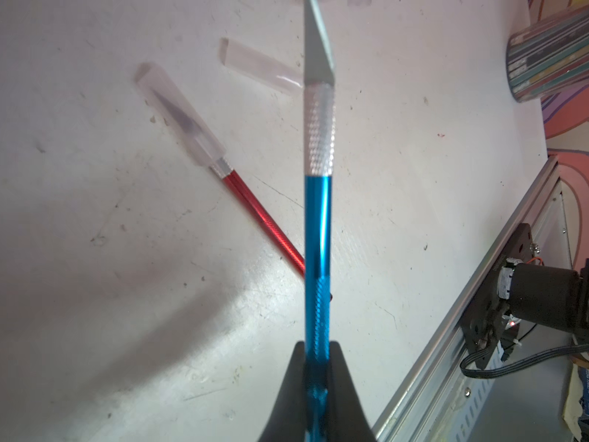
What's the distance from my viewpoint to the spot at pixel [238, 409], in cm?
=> 13.3 centimetres.
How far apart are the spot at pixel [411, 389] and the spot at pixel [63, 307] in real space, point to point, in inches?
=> 9.4 inches.
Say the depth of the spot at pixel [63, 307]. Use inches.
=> 3.9 inches.
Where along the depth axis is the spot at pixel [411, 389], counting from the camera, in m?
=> 0.205 metres.
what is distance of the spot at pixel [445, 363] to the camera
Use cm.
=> 23.2 centimetres.
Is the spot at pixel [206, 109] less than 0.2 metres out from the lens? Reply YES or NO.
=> YES.
